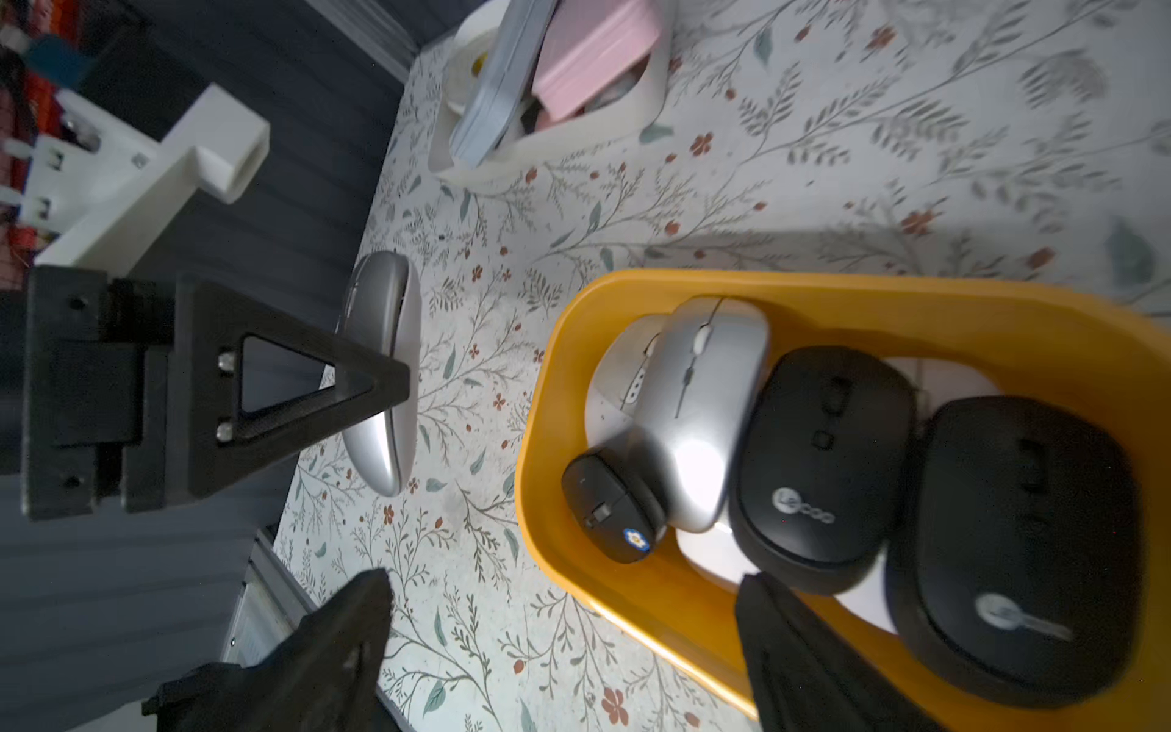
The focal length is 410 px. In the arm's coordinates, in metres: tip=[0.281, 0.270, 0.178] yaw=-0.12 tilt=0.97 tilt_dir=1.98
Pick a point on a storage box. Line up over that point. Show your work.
Storage box: at (668, 606)
Spot straight below the gripper: (737, 549)
Offset right in the picture: about -0.035 m
Offset up in the picture: about -0.026 m
Picture right, in the arm's axes = (cos(yaw), sin(yaw)) = (cos(-0.12), sin(-0.12)) = (0.993, -0.120)
Picture up, in the arm's axes = (-sin(yaw), cos(yaw)) = (0.120, 0.993)
Move = offset right * picture right + offset up * picture up = -0.035 * (0.993, -0.120) + (-0.026) * (0.120, 0.993) = (-0.038, -0.022) m
Goal = tip + move = (0.281, 0.270) + (-0.038, -0.022) = (0.243, 0.248) m
Length of the move = sqrt((-0.038)^2 + (-0.022)^2) = 0.044 m
Lined up already (within 0.02 m)? 0.044 >= 0.02, so no
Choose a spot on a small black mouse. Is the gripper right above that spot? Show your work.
Small black mouse: at (619, 514)
Spot straight below the gripper: (737, 549)
Offset right in the picture: about -0.040 m
Offset up in the picture: about 0.014 m
Picture right, in the arm's axes = (cos(yaw), sin(yaw)) = (cos(-0.12), sin(-0.12)) = (0.993, -0.120)
Picture up, in the arm's axes = (-sin(yaw), cos(yaw)) = (0.120, 0.993)
Move = offset right * picture right + offset up * picture up = -0.040 * (0.993, -0.120) + 0.014 * (0.120, 0.993) = (-0.038, 0.019) m
Goal = tip + move = (0.281, 0.270) + (-0.038, 0.019) = (0.243, 0.289) m
Length of the move = sqrt((-0.038)^2 + 0.019^2) = 0.042 m
Lined up (within 0.02 m)? 0.042 >= 0.02, so no
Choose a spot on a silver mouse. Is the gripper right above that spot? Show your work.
Silver mouse: at (709, 354)
Spot straight below the gripper: (737, 549)
Offset right in the picture: about 0.005 m (measured in the arm's xy plane; from this camera angle, the point appears left of the landing spot)
Offset up in the picture: about 0.084 m
Picture right, in the arm's axes = (cos(yaw), sin(yaw)) = (cos(-0.12), sin(-0.12)) = (0.993, -0.120)
Picture up, in the arm's axes = (-sin(yaw), cos(yaw)) = (0.120, 0.993)
Move = offset right * picture right + offset up * picture up = 0.005 * (0.993, -0.120) + 0.084 * (0.120, 0.993) = (0.015, 0.083) m
Goal = tip + move = (0.281, 0.270) + (0.015, 0.083) = (0.296, 0.353) m
Length of the move = sqrt(0.015^2 + 0.083^2) = 0.084 m
Lined up (within 0.02 m)? 0.084 >= 0.02, so no
